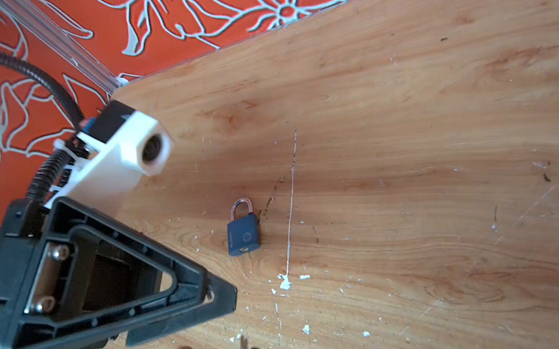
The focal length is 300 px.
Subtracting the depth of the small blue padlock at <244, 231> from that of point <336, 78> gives 5.8 cm.
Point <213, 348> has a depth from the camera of 29.4 cm.
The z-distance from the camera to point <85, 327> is 11.8 cm.
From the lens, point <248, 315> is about 29.4 cm away.
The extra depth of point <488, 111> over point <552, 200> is 4.9 cm.
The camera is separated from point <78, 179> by 16.6 cm.
